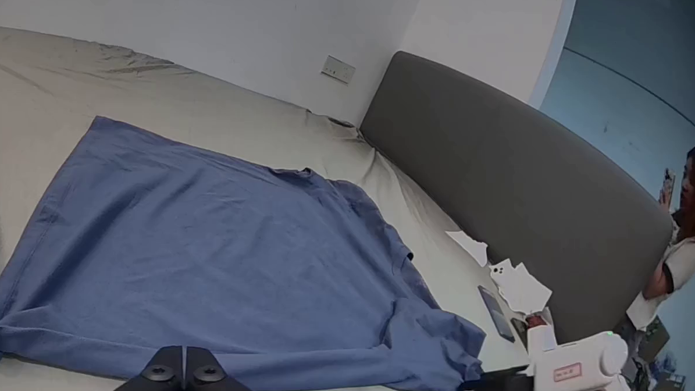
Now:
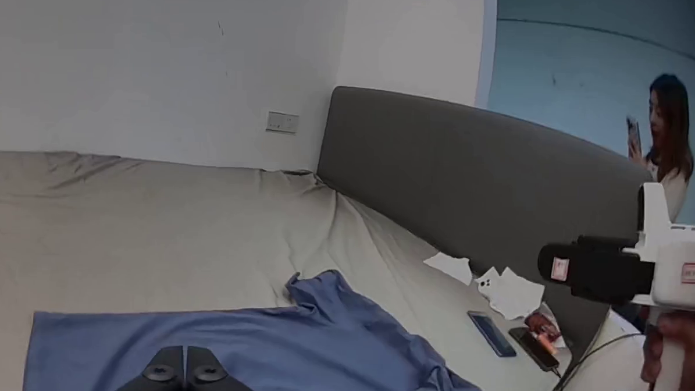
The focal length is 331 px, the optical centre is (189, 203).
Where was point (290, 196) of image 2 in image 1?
[332, 138]
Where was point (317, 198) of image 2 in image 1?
[357, 148]
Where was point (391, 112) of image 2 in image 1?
[446, 87]
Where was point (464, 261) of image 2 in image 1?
[483, 246]
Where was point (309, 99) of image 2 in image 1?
[368, 56]
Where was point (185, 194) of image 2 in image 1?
[233, 106]
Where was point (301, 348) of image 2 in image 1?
[329, 252]
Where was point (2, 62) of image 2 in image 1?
out of view
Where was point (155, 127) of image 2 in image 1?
[214, 43]
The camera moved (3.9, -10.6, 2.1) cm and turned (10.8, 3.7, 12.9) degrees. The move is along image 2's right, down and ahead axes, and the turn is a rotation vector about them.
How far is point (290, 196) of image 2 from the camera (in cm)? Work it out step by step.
Match in image 1: (332, 138)
Lens distortion: too large to triangulate
Depth ≈ 126.6 cm
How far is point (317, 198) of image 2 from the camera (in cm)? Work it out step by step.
Match in image 1: (357, 148)
Lens distortion: too large to triangulate
Depth ≈ 130.0 cm
